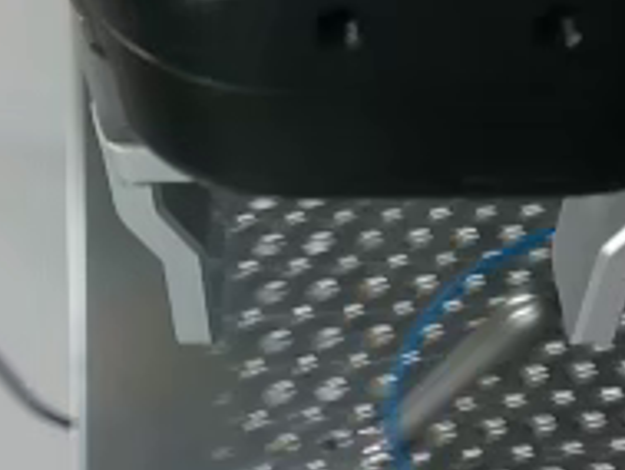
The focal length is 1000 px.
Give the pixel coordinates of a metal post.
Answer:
[464,362]

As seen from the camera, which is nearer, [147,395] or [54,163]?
[147,395]

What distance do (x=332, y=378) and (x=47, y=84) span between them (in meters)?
0.17

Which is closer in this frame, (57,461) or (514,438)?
(57,461)

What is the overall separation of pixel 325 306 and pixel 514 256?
81mm

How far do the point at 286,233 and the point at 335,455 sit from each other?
0.09 metres

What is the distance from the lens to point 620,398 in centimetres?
39.5

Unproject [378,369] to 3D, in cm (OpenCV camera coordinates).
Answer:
(2.5, 5.1, 38.3)

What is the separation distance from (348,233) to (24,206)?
12.7cm

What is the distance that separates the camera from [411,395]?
0.35 metres

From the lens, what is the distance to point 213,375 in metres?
0.38

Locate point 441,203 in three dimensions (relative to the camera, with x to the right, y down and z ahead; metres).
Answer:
(0.053, -0.013, 0.416)

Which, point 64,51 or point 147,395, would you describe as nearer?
point 147,395

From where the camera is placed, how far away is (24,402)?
1.192 ft

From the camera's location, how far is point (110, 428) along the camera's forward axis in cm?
36.2

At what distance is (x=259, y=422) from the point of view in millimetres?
371

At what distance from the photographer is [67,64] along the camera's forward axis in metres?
0.42

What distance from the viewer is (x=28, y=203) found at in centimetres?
39.2
